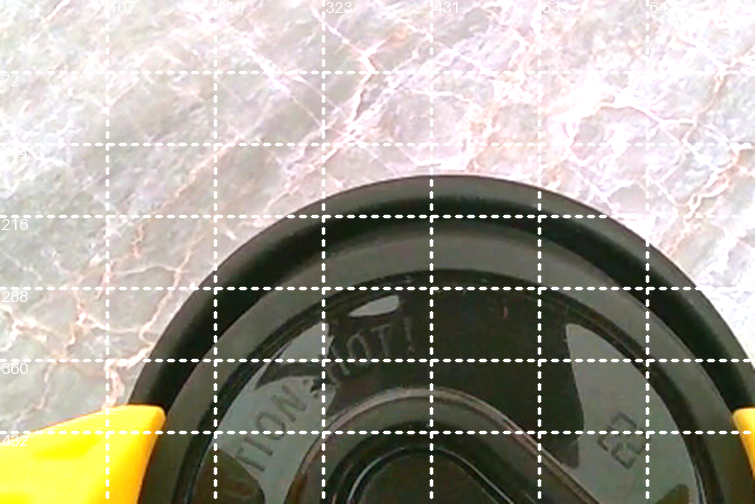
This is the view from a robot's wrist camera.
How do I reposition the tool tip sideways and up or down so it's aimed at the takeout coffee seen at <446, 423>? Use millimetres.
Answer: 0 to the right, 10 up
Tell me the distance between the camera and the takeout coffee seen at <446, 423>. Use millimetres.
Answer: 84
